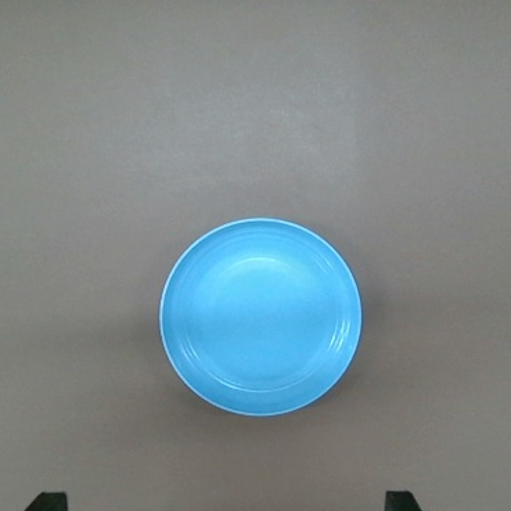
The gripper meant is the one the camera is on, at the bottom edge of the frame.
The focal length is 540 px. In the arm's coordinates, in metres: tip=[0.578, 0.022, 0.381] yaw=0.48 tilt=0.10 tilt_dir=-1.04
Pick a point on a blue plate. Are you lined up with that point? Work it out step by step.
Blue plate: at (259, 309)
Where the gripper would land: (249, 291)
Gap right in the image: about 0.010 m
Gap up in the image: about -0.019 m
Image right, in the arm's axes = (cos(yaw), sin(yaw)) = (cos(0.48), sin(0.48)) = (0.887, 0.462)
Image up, in the arm's axes = (-sin(yaw), cos(yaw)) = (-0.462, 0.887)
Move = gap right * image right + gap up * image up = 0.010 * (0.887, 0.462) + (-0.019) * (-0.462, 0.887) = (0.018, -0.012) m
Target = tip + move = (0.578, 0.022) + (0.018, -0.012) = (0.596, 0.010) m
Length of the move = sqrt(0.018^2 + (-0.012)^2) = 0.022 m
Lined up (within 0.02 m)? 0.022 >= 0.02, so no
